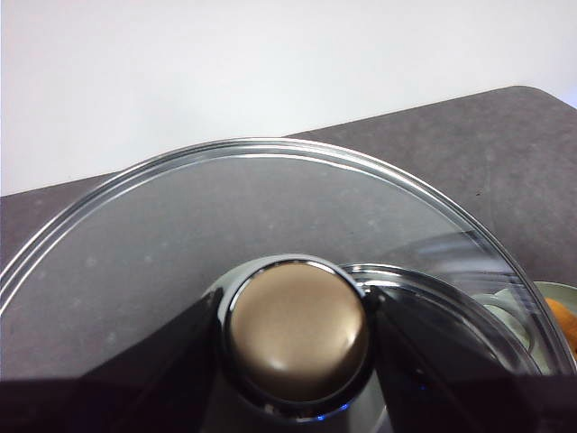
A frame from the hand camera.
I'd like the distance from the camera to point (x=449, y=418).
8.0cm
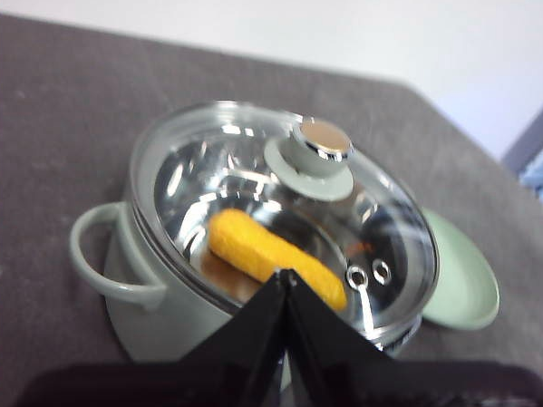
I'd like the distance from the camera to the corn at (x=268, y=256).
34.0cm
